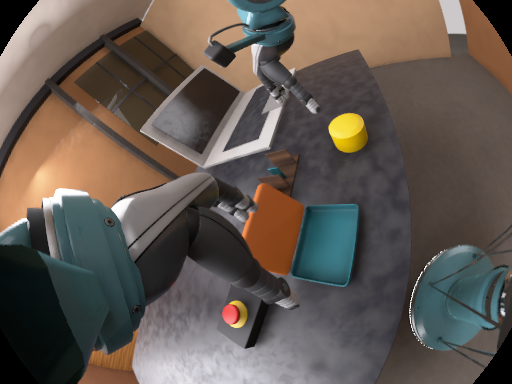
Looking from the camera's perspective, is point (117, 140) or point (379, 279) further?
point (117, 140)

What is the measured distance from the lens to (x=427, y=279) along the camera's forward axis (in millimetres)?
387

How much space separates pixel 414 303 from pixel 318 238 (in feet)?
2.108

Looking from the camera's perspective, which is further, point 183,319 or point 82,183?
point 82,183

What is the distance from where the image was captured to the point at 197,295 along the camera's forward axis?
47.7 cm

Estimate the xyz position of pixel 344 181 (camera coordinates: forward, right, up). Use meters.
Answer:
(0.369, 0.205, 0.024)

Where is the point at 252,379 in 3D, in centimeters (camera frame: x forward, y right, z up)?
(23.0, -0.8, -42.5)

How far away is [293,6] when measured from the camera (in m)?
1.158

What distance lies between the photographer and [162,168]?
189.8 centimetres

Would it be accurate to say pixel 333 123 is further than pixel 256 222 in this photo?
Yes

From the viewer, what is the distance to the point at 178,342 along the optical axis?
0.409 metres

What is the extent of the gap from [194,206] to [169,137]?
89.8 centimetres

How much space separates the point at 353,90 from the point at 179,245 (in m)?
0.693

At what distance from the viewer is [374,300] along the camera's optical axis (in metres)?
0.209

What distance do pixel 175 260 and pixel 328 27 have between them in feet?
8.172

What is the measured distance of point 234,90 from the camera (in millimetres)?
1109

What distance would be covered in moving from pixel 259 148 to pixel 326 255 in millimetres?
456

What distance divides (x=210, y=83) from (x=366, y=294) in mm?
1303

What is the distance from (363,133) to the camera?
13.60 inches

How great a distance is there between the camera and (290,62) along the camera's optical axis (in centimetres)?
191.7

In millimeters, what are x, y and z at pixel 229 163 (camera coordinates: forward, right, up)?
(765, -118, 127)

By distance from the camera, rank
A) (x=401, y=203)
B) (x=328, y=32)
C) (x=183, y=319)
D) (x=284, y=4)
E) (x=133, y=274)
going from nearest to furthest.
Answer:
1. (x=133, y=274)
2. (x=401, y=203)
3. (x=183, y=319)
4. (x=284, y=4)
5. (x=328, y=32)

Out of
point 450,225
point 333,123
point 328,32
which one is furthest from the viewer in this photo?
point 328,32
